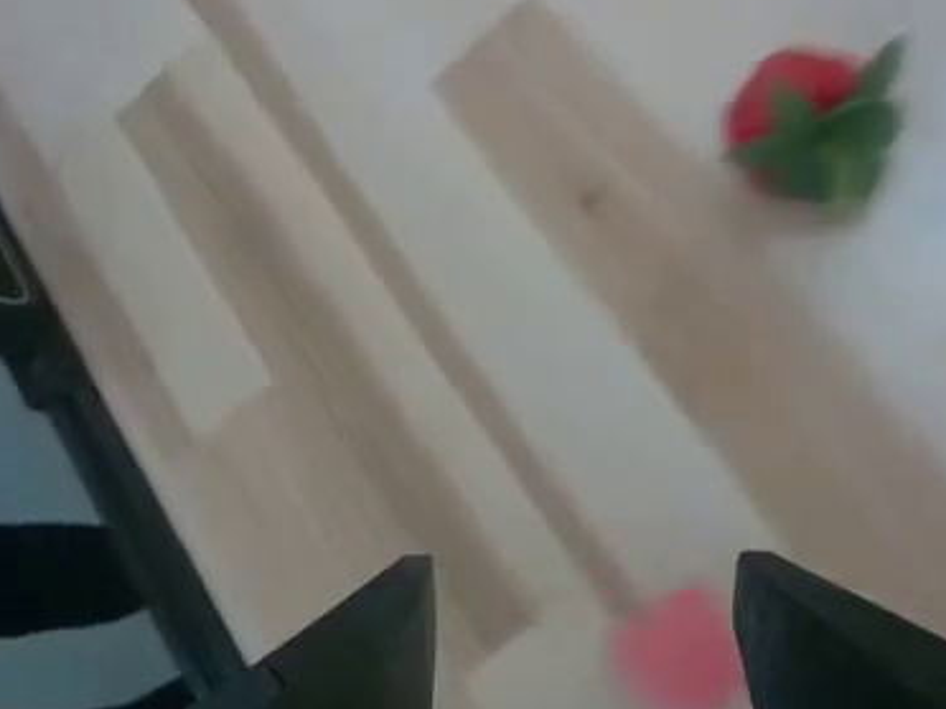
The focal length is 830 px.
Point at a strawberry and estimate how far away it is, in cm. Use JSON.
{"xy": [815, 115], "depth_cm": 17.1}
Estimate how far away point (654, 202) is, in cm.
21.2
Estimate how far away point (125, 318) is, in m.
0.266
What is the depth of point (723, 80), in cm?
20.9
